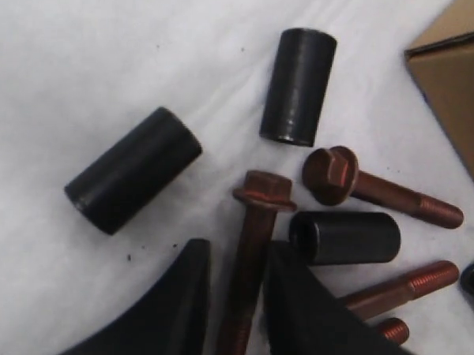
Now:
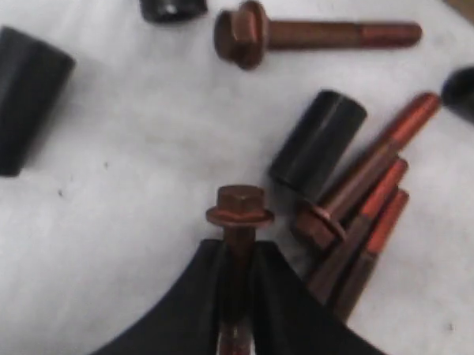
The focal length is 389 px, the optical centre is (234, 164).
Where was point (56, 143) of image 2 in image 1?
[145, 208]
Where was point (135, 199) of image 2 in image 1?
hidden
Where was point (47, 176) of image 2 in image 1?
[123, 234]
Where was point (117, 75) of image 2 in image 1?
[218, 169]
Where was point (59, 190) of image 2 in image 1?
[129, 254]
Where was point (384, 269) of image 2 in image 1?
out of view
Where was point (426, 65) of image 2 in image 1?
[456, 246]
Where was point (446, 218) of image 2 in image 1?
out of view
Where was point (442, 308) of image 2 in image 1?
out of view
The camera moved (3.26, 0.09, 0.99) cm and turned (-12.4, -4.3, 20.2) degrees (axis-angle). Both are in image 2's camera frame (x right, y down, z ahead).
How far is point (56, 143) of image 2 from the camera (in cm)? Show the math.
Same point in image 1: (145, 208)
Lens distortion: small
Corrected for the turn = (145, 208) rotated by (12.4, 4.3, -20.2) degrees = (181, 148)
Shift in x = 181 − 56 = 125 px
Pixels from centre = 181 − 234 = -53 px
Depth = (focal length × move right − pixels from centre × move ahead) ÷ shift = (389 × 3.26 − (-53) × 0.99) ÷ 125 = (1268.14 − (-52.47)) ÷ 125 = 1320.61 ÷ 125 = 10.6 cm
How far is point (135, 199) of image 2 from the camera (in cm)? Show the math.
Same point in image 1: hidden, so can't triangulate
Depth ≈ 11.8 cm
